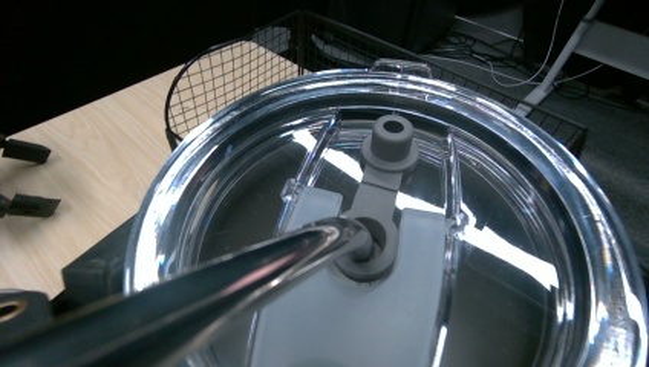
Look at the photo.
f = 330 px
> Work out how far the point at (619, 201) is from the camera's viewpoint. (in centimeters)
Its depth is about 127.2 centimeters.
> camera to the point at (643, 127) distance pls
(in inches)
Approximately 62.8 inches.
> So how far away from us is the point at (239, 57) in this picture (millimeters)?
About 622 millimeters.
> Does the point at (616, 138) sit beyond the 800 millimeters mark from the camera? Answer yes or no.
yes
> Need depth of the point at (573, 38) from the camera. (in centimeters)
The depth is 147.1 centimeters.
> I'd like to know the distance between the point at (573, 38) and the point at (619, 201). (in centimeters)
Around 74.1 centimeters, point to point.
